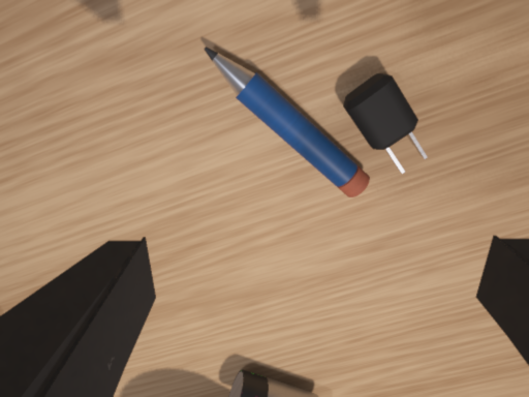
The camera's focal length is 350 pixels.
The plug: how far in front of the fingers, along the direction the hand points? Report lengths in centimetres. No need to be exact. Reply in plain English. Approx. 10 centimetres.
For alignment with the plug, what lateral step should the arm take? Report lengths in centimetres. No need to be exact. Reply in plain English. Looks like 4 centimetres to the right.
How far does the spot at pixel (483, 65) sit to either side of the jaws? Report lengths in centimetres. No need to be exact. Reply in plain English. Roughly 9 centimetres to the right.
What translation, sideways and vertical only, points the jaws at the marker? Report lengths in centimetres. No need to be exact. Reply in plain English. The offset is 0 centimetres to the left and 1 centimetre up.
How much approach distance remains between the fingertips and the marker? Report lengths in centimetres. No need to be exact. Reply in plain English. Still 10 centimetres.
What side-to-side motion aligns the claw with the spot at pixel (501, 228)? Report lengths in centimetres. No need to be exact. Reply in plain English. Estimate: 13 centimetres to the right.
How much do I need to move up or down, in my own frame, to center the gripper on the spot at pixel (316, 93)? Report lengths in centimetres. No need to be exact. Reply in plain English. Shift 2 centimetres up to line up.
